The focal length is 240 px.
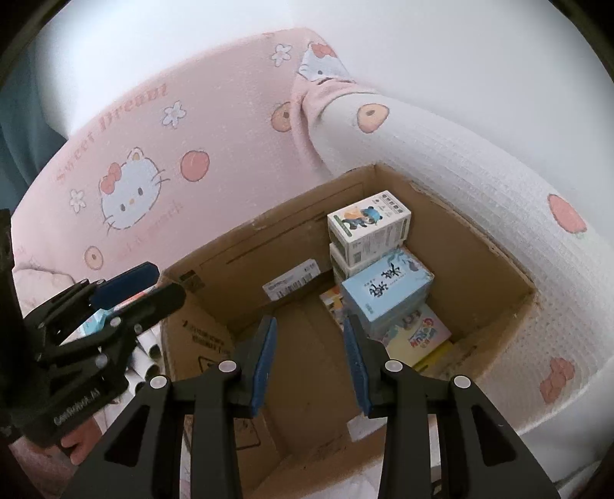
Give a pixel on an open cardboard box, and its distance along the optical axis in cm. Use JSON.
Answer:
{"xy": [215, 245], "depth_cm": 23.6}

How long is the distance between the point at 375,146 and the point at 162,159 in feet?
1.306

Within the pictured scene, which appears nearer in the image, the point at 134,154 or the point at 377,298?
the point at 377,298

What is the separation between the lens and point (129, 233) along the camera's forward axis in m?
0.405

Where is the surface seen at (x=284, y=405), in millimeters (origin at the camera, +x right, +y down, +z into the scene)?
(-31, 208, 281)

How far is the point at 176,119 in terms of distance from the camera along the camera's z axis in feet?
1.172

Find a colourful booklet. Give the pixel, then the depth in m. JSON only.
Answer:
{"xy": [422, 334], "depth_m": 0.269}

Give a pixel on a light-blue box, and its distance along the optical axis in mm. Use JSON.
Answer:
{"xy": [388, 286], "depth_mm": 244}

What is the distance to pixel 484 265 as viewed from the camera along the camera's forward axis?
0.555ft

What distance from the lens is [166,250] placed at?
1.471 ft

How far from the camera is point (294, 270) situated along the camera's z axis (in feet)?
0.976

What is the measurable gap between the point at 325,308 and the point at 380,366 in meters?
0.260

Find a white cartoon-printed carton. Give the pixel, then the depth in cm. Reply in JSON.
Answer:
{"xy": [368, 222], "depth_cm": 23.0}

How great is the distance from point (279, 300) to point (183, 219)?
0.281 meters

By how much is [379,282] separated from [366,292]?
0.061 feet

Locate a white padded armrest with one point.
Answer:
(479, 172)

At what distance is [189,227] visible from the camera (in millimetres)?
451

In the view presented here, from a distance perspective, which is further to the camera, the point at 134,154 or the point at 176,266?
the point at 134,154

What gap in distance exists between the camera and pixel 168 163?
38.8 centimetres

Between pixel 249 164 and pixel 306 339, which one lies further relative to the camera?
pixel 249 164

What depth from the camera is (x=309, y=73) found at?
0.360m

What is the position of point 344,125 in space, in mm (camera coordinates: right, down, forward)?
(54, -191, 303)
